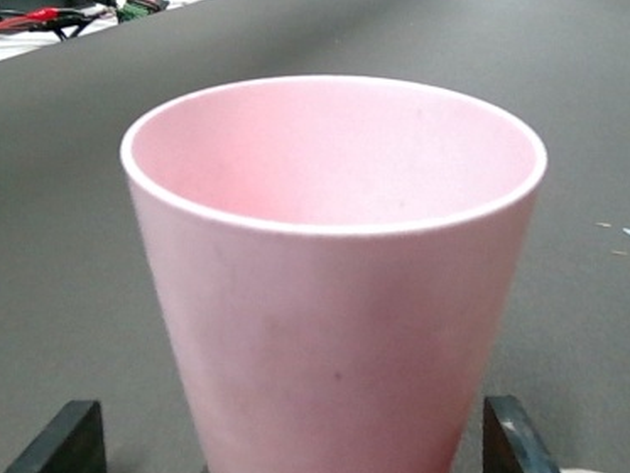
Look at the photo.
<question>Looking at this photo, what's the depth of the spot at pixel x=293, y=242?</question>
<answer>89 mm</answer>
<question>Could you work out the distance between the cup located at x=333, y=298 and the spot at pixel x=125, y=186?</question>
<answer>217 mm</answer>
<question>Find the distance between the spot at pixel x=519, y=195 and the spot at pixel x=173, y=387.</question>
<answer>117 mm</answer>
